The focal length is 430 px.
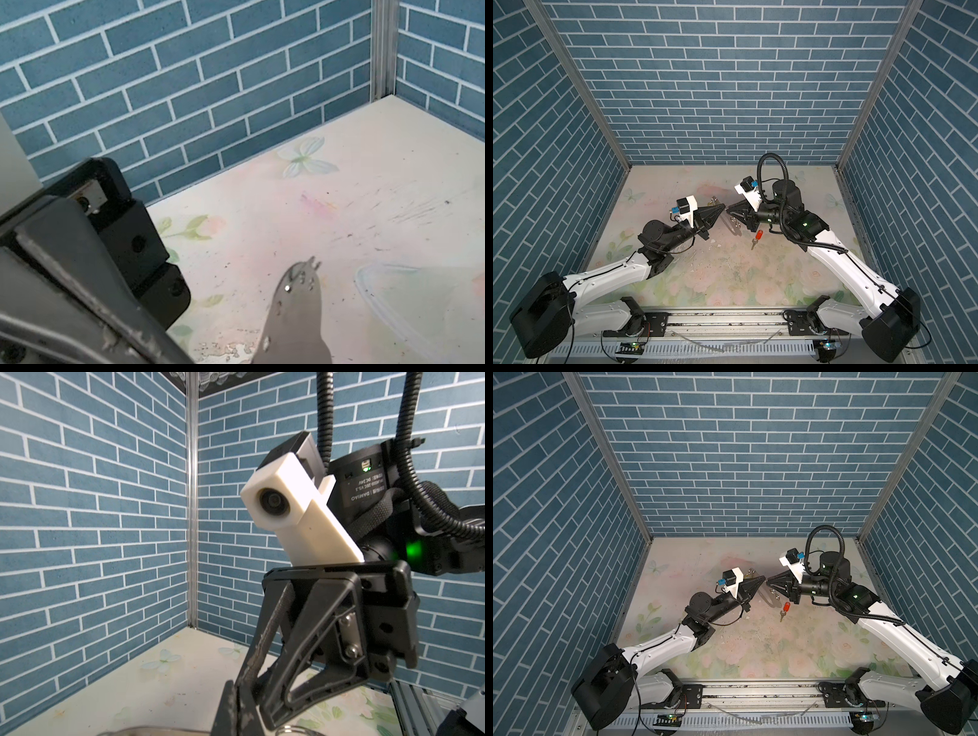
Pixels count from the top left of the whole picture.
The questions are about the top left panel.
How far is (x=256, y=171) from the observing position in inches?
28.72

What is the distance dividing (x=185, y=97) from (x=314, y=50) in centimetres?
24.2

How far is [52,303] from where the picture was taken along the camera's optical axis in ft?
0.327

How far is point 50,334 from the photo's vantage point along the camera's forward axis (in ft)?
0.306

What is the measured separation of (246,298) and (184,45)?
1.243 feet

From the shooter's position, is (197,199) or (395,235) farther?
(197,199)

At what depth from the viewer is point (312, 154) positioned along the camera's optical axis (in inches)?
29.07

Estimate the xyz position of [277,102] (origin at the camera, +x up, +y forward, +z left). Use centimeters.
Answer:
(12.7, 80.5, -6.0)

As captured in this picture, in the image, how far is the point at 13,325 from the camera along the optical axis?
0.094 metres

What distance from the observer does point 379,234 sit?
569 millimetres

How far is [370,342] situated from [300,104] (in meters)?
0.475

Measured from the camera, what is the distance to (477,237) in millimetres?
539

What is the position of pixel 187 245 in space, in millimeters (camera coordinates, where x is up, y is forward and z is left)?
(-90, 619, 82)

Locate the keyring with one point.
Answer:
(289, 355)

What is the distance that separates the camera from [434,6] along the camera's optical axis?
723mm

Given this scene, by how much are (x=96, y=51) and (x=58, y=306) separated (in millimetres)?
592

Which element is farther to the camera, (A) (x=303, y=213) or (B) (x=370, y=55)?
(B) (x=370, y=55)

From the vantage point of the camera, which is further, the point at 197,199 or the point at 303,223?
the point at 197,199
